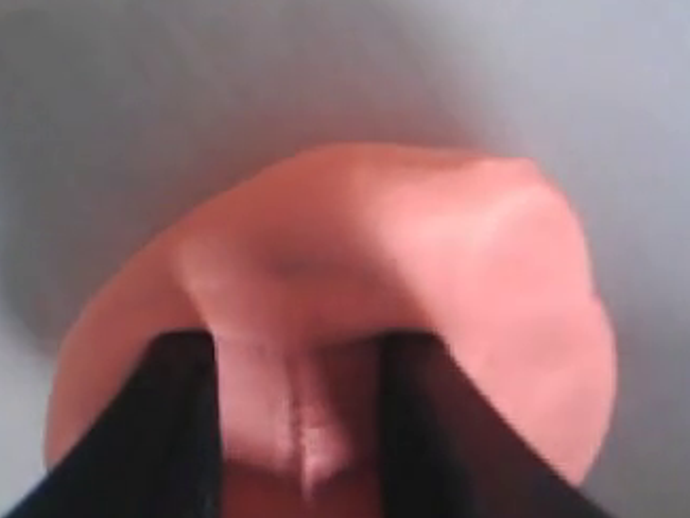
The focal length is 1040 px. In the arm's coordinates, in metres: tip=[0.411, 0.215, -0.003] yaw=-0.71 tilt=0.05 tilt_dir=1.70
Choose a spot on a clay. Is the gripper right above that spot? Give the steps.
Clay: at (466, 264)
Where the gripper would land: (305, 410)
Gap right in the image ≈ 0.017 m
Gap up in the image ≈ 0.019 m
Image right, in the arm's axes = (cos(yaw), sin(yaw)) = (cos(-0.71), sin(-0.71)) = (0.758, -0.652)
Image up, in the arm's axes = (-sin(yaw), cos(yaw)) = (0.652, 0.758)
Move = gap right · image right + gap up · image up = 0.017 · (0.758, -0.652) + 0.019 · (0.652, 0.758) = (0.025, 0.003) m
Target = tip + move = (0.411, 0.215) + (0.025, 0.003) = (0.436, 0.218) m
Distance to move = √(0.025² + 0.003²) = 0.025 m
Lined up (within 0.02 m)? 0.025 ≥ 0.02, so no
